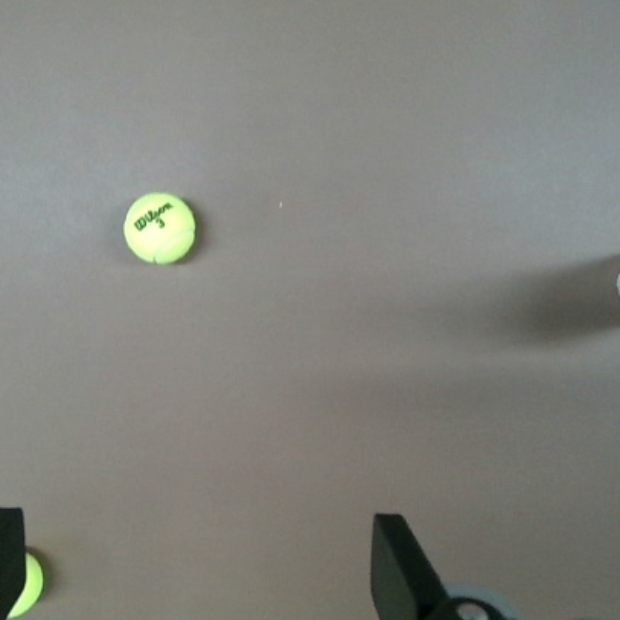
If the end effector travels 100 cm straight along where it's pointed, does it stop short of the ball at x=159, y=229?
no

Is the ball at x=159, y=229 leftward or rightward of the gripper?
left

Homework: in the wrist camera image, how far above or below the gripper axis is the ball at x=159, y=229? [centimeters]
11.6 cm up

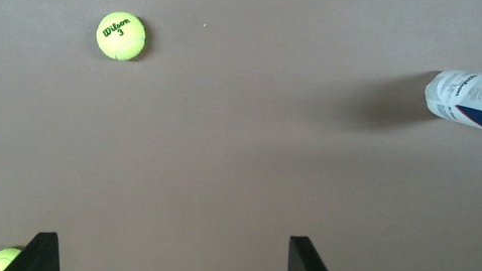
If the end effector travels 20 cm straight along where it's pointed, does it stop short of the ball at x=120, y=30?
yes

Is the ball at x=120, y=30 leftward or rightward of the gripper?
left

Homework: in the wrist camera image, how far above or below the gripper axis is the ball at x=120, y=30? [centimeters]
13.8 cm up

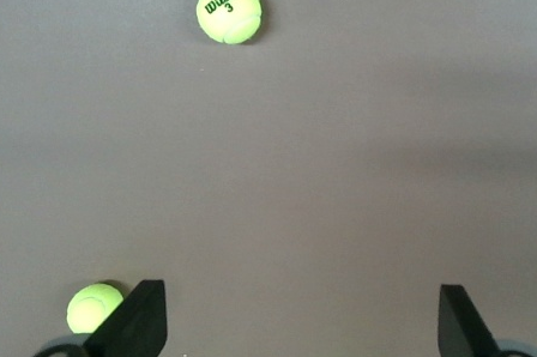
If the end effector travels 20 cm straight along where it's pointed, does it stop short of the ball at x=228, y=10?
yes

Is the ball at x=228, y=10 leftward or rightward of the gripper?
left

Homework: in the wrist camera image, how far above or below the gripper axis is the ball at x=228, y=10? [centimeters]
16.3 cm up

